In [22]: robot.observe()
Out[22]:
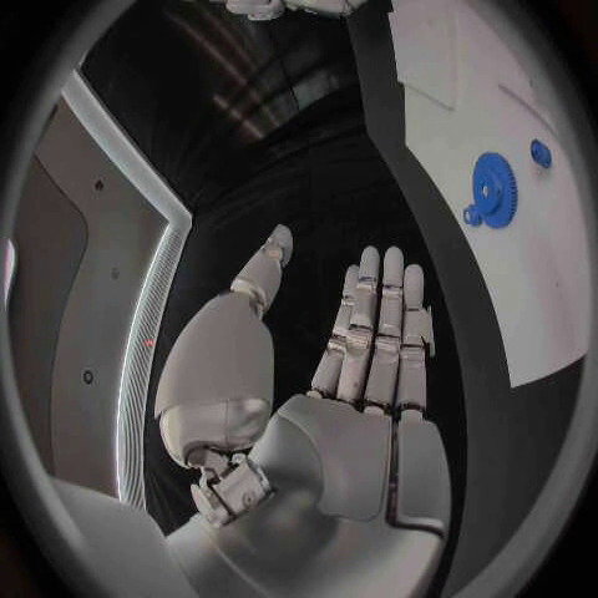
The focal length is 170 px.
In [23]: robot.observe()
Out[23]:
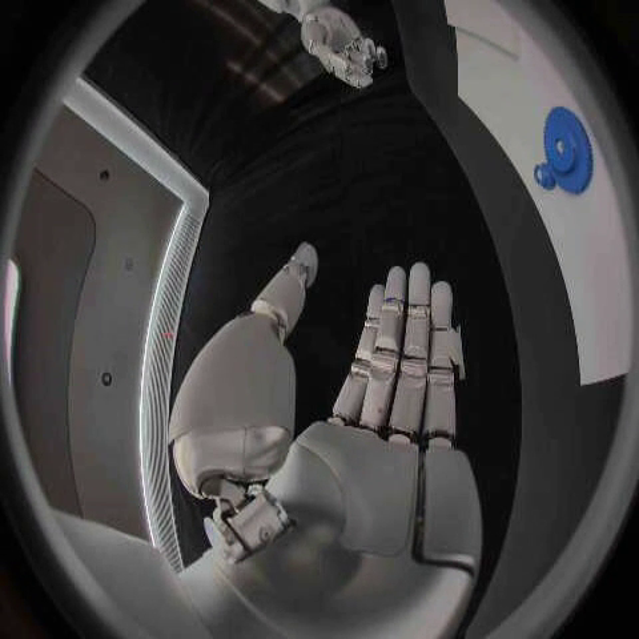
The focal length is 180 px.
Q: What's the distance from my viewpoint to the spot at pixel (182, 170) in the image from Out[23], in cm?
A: 119 cm.
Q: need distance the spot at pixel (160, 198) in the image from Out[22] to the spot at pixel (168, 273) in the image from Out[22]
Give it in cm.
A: 64 cm.
